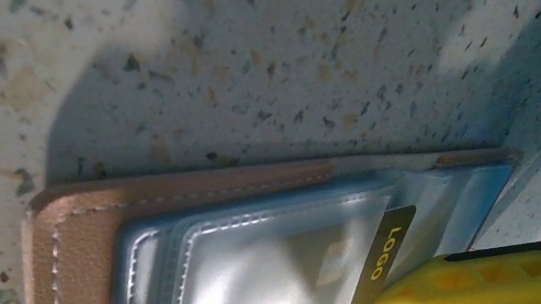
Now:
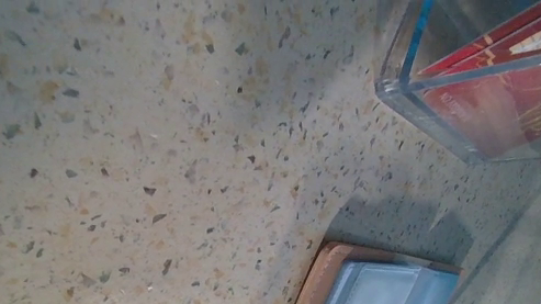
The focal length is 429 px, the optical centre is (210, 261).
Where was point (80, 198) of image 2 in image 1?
out of view
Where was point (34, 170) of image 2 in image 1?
out of view
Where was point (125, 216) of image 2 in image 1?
out of view
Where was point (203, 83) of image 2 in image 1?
out of view
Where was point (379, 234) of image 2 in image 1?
[292, 118]
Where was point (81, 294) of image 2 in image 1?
out of view
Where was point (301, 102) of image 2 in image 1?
out of view
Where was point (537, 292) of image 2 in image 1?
out of view
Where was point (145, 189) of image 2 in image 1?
out of view
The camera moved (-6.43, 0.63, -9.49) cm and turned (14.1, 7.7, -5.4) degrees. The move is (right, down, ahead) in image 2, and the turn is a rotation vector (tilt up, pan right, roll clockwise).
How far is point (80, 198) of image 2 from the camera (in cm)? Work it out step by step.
In image 1: out of view, so can't triangulate
Depth ~ 8.6 cm
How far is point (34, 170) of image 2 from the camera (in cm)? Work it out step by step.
In image 1: out of view, so can't triangulate
Depth ~ 7.8 cm
